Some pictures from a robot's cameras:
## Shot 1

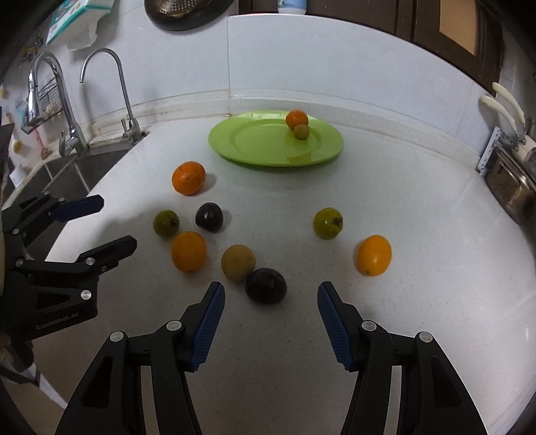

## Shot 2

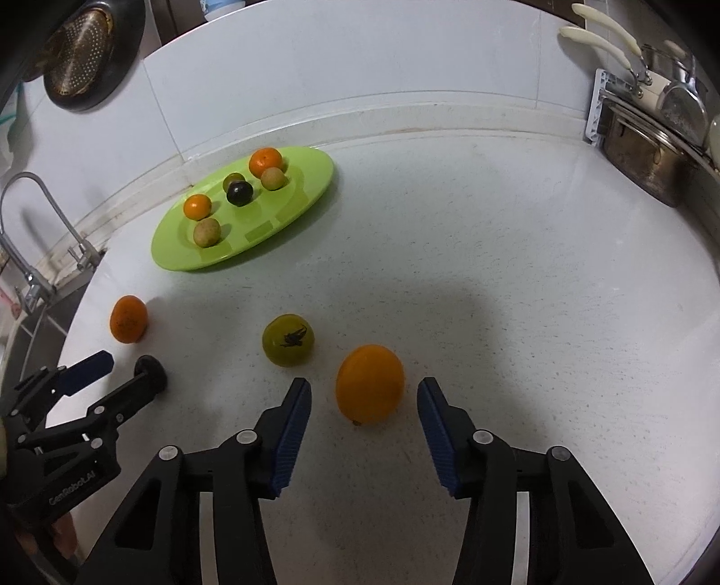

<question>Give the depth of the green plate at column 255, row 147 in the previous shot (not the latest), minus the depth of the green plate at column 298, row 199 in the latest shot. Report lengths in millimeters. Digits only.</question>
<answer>59</answer>
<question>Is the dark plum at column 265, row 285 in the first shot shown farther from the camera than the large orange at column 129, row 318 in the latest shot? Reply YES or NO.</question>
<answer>NO</answer>
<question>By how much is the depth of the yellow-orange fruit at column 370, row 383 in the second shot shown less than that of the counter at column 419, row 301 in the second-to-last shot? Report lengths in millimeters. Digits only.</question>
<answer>32</answer>
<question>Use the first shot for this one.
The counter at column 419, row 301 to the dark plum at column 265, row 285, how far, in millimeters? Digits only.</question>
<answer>144</answer>
